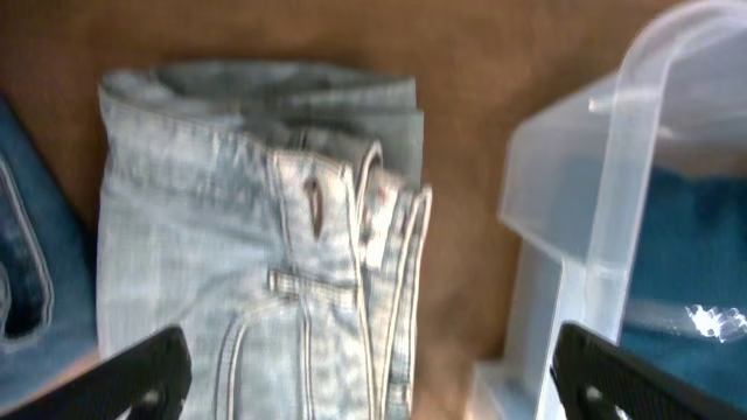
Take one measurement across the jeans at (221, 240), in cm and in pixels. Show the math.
Actual size ≈ 18.2 cm
Endpoints: (99, 240), (423, 240)
Apparent size = 423 - 99 = 324 px
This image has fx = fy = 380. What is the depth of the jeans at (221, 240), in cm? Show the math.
Depth = focal length · actual size / apparent size = 380 · 18.2 / 324 = 21.3 cm
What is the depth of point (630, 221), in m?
0.122
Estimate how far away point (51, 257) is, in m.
0.207
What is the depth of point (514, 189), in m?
0.248
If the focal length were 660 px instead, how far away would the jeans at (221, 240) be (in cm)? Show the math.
Depth = focal length · actual size / apparent size = 660 · 18.2 / 324 = 37.1 cm
